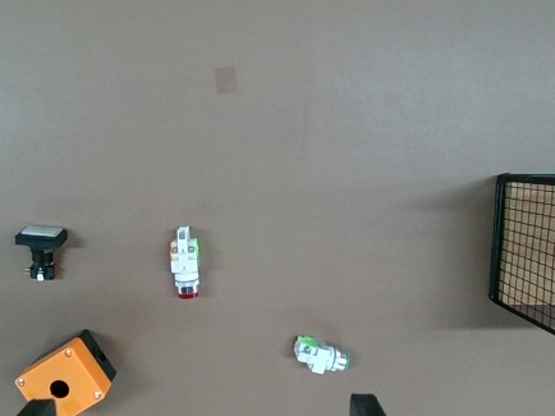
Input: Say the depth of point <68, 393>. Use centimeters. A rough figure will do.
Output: 53
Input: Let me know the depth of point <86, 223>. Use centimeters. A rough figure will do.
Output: 58
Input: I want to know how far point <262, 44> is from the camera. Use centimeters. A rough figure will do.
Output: 58
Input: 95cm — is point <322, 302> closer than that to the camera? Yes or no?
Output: Yes
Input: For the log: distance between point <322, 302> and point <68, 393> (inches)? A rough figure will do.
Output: 12
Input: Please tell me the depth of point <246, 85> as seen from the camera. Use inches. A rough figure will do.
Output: 23
